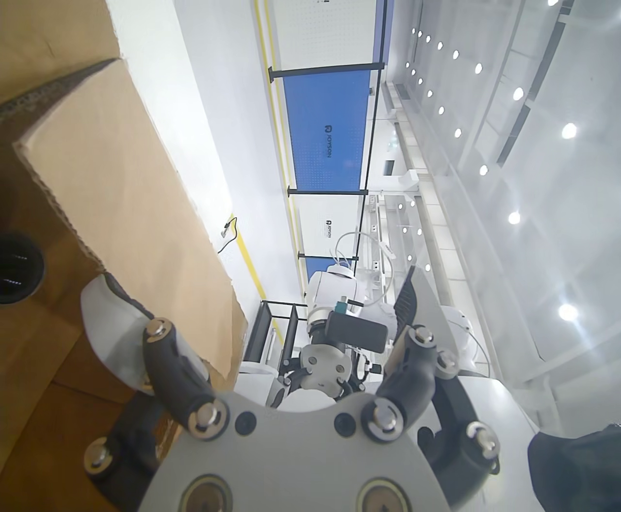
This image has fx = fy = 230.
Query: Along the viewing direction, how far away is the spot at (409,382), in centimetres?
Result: 6.8
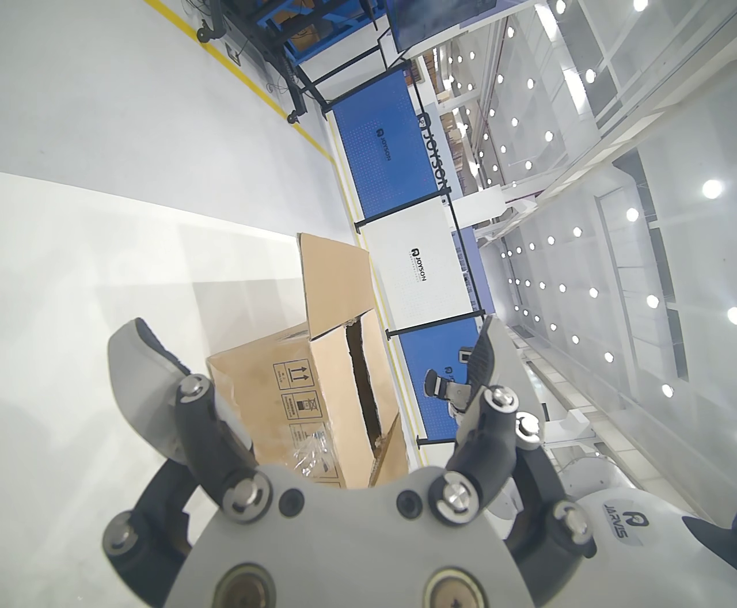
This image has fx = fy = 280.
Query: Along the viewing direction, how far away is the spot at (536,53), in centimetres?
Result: 407.0
